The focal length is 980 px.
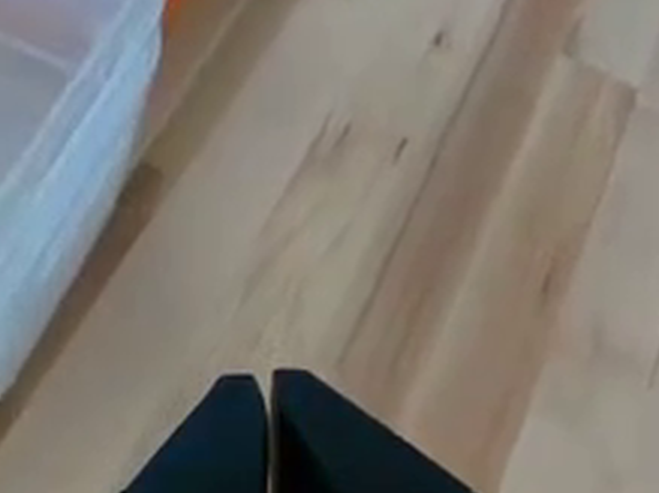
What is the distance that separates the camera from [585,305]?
1.483ft

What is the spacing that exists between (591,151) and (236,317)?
20.7cm

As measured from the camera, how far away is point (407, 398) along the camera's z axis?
0.406 meters

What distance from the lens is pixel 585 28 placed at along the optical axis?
0.551 m

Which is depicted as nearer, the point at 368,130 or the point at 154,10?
the point at 154,10

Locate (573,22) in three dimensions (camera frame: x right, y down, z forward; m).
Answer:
(0.128, -0.121, 0.552)

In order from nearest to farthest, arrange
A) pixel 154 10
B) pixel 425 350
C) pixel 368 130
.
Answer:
pixel 154 10
pixel 425 350
pixel 368 130

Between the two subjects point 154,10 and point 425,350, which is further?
point 425,350

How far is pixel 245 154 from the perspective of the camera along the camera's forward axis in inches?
17.73

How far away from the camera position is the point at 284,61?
487 mm

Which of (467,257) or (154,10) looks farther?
(467,257)

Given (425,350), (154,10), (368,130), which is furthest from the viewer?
(368,130)

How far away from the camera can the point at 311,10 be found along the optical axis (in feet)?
1.676

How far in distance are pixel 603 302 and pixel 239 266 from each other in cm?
16.3

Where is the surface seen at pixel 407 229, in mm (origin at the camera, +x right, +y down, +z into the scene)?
(33, -7, 451)

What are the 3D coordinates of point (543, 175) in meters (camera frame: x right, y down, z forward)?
(0.099, -0.034, 0.488)

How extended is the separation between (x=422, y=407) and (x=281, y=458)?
322mm

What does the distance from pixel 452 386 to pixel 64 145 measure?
0.209 meters

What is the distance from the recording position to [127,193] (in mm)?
423

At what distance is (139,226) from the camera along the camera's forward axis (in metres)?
0.416

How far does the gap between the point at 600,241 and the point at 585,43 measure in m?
0.128

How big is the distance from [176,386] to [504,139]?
21.2 cm

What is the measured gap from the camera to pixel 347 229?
443 millimetres
